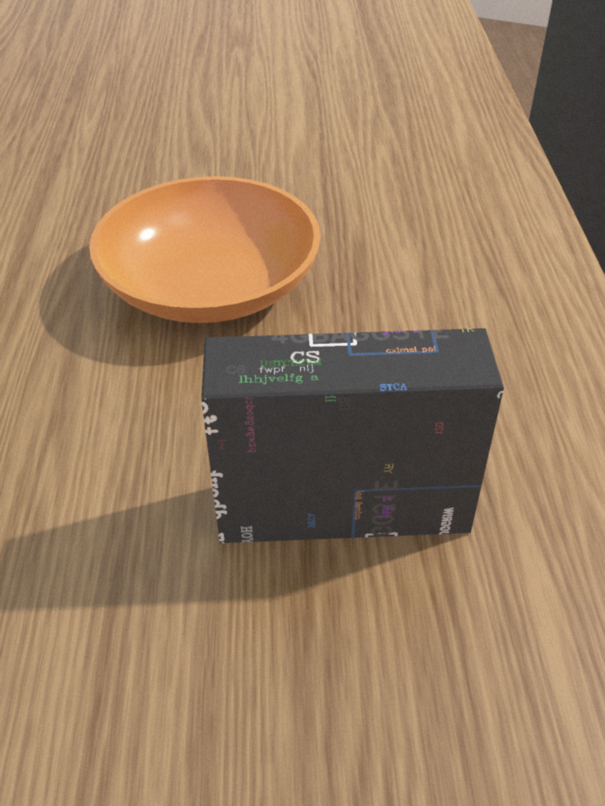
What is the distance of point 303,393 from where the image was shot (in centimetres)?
24.9

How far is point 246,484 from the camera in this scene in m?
0.277

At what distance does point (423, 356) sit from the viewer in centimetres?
26.0

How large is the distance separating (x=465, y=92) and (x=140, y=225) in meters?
0.258

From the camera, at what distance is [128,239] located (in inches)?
16.19

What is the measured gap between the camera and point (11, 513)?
311 millimetres

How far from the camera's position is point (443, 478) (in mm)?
279

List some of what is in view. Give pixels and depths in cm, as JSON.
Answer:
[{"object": "bowl", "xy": [205, 248], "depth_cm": 42.2}]

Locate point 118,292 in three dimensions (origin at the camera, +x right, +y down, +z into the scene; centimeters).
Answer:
(-8.0, -4.8, 36.4)

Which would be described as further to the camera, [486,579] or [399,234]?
[399,234]

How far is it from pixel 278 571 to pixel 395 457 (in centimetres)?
6.0

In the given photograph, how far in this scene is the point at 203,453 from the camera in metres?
0.331

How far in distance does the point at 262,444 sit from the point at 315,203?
0.757 feet

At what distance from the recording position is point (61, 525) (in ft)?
1.007

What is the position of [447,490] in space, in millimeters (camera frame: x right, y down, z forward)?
(49, 30, 284)

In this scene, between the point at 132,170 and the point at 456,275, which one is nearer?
the point at 456,275

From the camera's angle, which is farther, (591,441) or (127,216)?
(127,216)

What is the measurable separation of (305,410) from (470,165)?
288 mm
